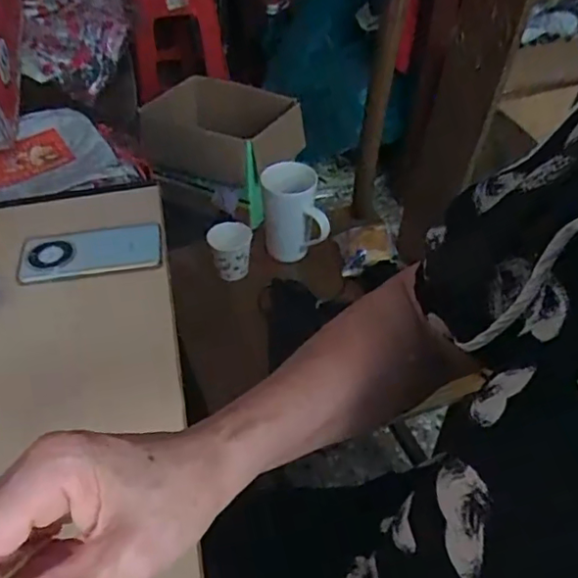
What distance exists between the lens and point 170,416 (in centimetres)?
61.2

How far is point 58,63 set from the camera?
4.356 feet

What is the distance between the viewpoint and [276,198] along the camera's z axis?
893 millimetres

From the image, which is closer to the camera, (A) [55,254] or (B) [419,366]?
(B) [419,366]

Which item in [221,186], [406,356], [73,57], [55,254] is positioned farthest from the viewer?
[221,186]

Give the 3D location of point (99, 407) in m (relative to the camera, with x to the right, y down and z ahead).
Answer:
(-0.204, 0.127, 0.606)

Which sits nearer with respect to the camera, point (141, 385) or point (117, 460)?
point (117, 460)

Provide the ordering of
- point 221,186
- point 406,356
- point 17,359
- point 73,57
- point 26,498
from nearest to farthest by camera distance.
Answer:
point 26,498 → point 406,356 → point 17,359 → point 73,57 → point 221,186

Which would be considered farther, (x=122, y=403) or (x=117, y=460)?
(x=122, y=403)

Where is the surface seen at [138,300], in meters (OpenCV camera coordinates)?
(-0.170, 0.013, 0.643)

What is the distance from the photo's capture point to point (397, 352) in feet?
1.272

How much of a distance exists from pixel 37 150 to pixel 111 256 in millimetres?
612

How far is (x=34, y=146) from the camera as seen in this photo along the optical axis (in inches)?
45.17

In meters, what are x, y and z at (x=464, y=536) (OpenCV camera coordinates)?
(0.077, 0.110, 0.258)

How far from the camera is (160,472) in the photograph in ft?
0.816

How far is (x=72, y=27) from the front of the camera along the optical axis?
136.3 centimetres

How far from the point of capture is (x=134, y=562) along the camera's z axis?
0.230m

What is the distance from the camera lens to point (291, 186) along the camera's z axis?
2.953ft

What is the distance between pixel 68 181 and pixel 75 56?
0.418 meters

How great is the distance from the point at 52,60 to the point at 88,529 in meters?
1.332

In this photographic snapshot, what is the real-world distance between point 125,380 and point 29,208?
305mm

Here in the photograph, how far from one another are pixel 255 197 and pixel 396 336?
1.324 m

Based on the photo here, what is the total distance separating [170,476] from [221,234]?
0.692 meters
